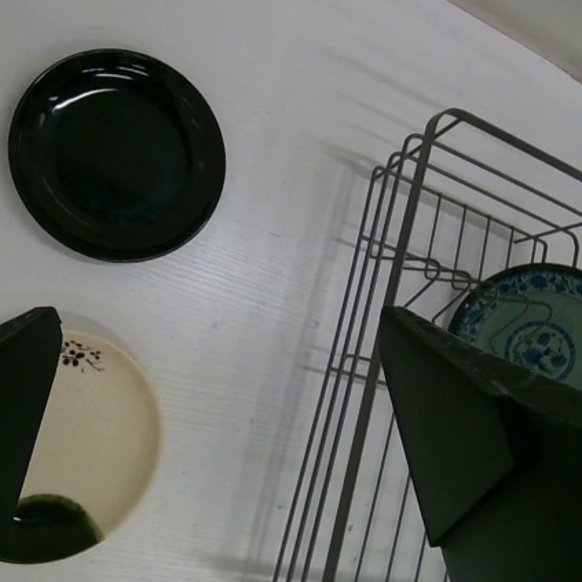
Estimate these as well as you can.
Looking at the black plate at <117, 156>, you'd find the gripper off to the right in this shot.
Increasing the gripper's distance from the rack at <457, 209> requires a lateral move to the left.
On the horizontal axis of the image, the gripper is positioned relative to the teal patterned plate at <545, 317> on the left.
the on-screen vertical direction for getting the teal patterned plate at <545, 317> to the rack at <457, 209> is up
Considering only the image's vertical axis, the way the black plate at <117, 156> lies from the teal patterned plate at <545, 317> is up.
